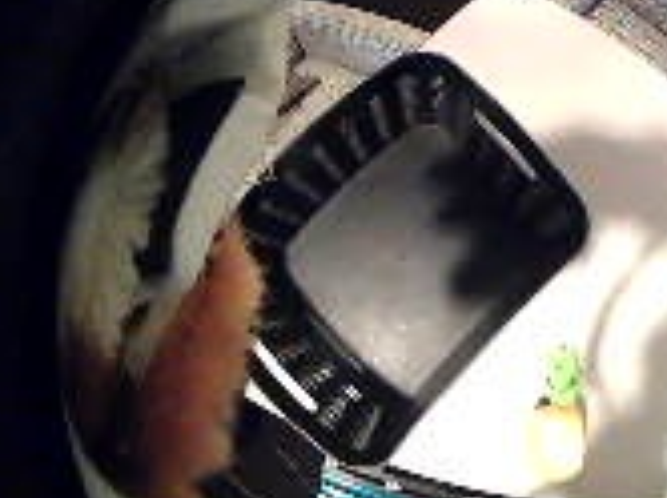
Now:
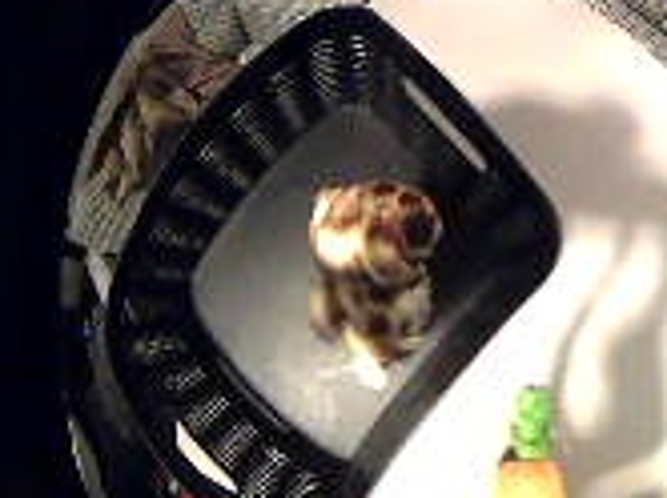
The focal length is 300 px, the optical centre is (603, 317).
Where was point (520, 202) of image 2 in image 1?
[559, 201]
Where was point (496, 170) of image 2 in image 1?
[543, 179]
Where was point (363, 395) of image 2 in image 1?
[428, 345]
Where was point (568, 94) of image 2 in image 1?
[597, 115]
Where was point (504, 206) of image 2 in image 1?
[547, 205]
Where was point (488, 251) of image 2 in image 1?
[534, 239]
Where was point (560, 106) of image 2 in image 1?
[590, 125]
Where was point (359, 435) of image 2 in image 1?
[422, 376]
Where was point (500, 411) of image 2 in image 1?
[537, 366]
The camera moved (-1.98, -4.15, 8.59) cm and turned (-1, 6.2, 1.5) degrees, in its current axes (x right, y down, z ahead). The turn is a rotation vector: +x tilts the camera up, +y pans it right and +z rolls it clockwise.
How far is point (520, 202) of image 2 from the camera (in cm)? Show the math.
Match in image 1: (559, 201)
Lens distortion: small
With the camera's turn undone = (559, 201) rotated by (1, -6.2, -1.5) degrees = (522, 194)
Parallax in y = 194 − 202 = -8 px, too small to triangulate
Depth ≈ 22.3 cm
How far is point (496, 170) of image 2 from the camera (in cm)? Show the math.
Match in image 1: (543, 179)
Lens distortion: too large to triangulate
Depth ≈ 20.8 cm
